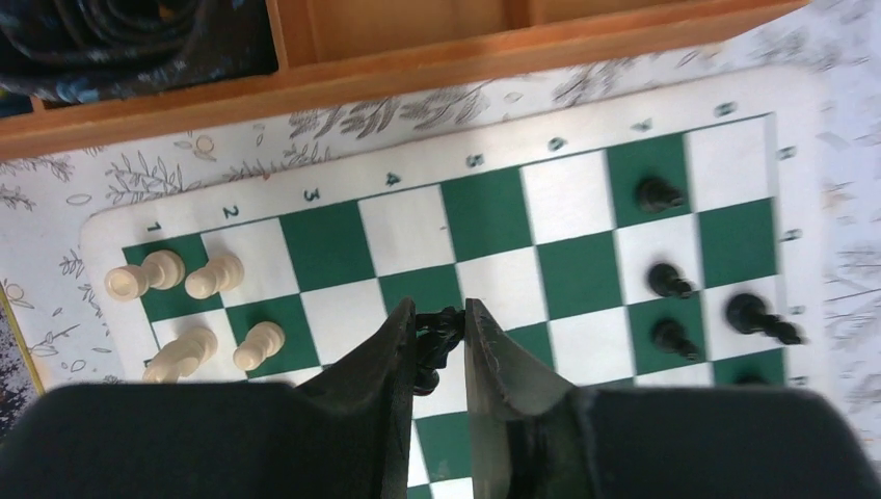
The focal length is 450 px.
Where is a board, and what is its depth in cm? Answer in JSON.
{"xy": [487, 213], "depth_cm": 20.2}
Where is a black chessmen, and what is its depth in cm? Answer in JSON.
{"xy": [747, 316], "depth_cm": 20.5}
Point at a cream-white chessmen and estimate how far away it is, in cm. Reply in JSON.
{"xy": [130, 280], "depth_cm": 17.7}
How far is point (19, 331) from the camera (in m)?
0.212
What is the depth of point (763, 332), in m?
0.200
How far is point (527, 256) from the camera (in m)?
0.206
